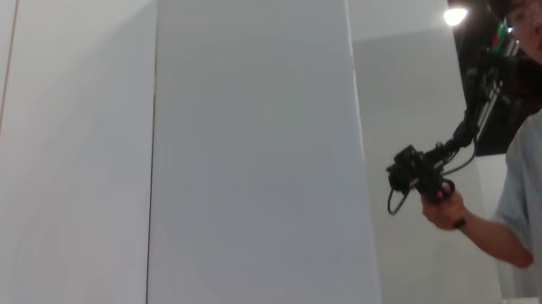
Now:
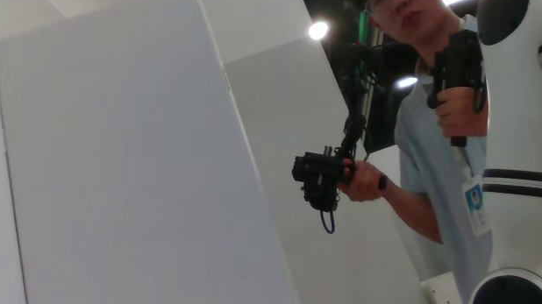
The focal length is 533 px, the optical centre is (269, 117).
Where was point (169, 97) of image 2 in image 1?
[298, 77]
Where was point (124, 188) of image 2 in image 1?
[243, 150]
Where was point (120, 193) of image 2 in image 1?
[240, 154]
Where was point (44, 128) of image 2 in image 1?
[187, 83]
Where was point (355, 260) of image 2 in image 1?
[440, 261]
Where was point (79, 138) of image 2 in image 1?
[214, 98]
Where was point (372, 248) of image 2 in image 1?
[460, 253]
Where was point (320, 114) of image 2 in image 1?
[437, 110]
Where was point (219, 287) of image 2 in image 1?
[309, 257]
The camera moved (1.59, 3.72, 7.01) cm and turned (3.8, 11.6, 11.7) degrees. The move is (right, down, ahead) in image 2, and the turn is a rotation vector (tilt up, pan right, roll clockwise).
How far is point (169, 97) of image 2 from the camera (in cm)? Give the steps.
In image 1: (298, 77)
Lens distortion: small
Without the rotation = (298, 77) rotated by (-3.8, -11.6, -11.7) degrees = (185, 118)
Disparity in y = 118 - 97 = 21 px
Pixels from centre = 118 - 117 = 1 px
Depth = (focal length * move down - pixels from centre * move ahead) / disparity = (533 * 3.72 - 1 * 7.01) / 21 = (1982.76 - 7.01) / 21 = 1975.75 / 21 = 94.1 cm
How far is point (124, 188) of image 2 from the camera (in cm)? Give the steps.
In image 1: (243, 150)
Lens distortion: small
Without the rotation = (243, 150) rotated by (-3.8, -11.6, -11.7) degrees = (144, 203)
Disparity in x = 144 - 124 = 20 px
Pixels from centre = 144 - 269 = -125 px
Depth = (focal length * move right - pixels from centre * move ahead) / disparity = (533 * 1.59 - (-125) * 7.01) / 20 = (847.47 - (-876.25)) / 20 = 1723.72 / 20 = 86.2 cm
